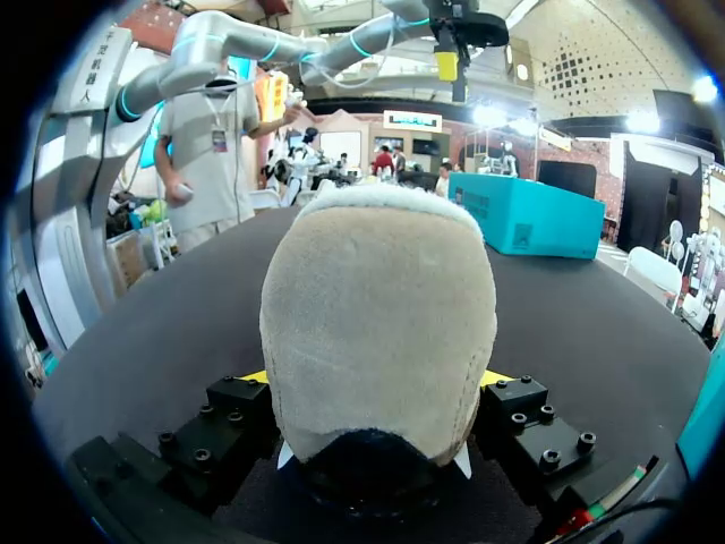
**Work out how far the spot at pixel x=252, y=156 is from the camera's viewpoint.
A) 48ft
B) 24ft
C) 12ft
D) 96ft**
C

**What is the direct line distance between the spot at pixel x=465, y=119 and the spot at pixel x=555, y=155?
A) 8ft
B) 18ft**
A

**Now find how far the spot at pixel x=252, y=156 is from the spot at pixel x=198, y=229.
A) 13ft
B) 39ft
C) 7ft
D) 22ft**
A

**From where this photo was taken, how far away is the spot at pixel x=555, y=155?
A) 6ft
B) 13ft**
B

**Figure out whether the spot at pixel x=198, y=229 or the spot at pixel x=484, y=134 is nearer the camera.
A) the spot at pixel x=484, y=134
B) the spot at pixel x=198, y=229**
B

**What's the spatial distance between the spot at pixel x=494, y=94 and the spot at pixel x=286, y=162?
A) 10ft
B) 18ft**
B

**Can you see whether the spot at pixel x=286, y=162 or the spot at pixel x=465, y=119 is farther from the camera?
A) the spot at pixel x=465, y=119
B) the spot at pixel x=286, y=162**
A

